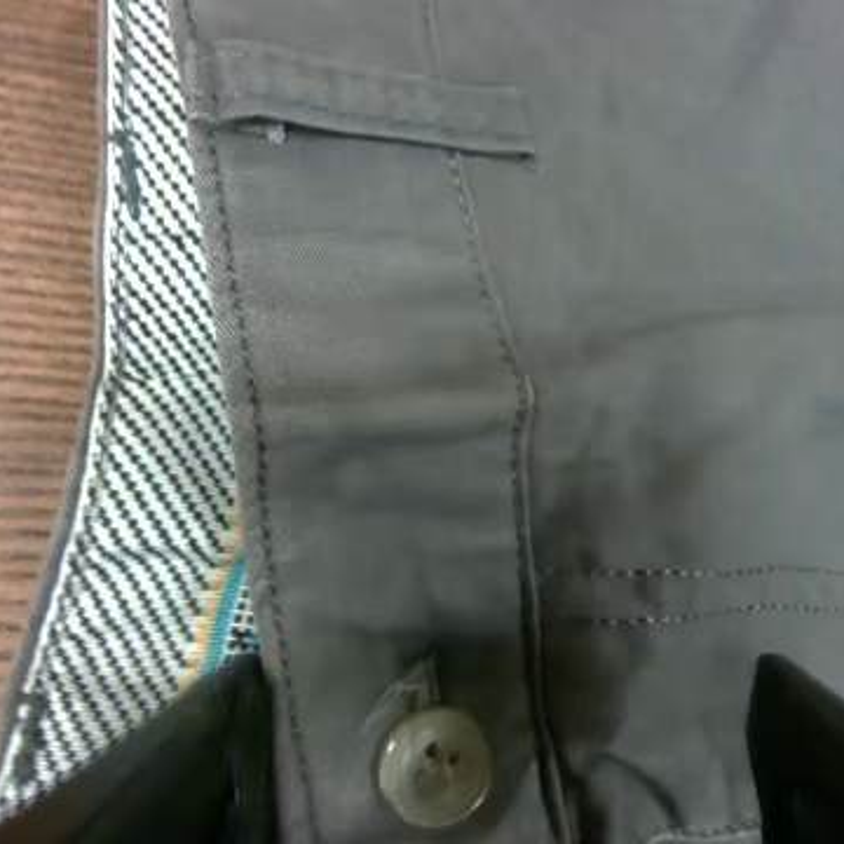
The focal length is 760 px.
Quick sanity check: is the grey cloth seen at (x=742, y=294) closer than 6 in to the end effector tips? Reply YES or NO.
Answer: YES.
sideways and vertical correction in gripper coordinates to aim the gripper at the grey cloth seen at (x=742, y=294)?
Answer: Right 1.7 in; up 1.2 in.
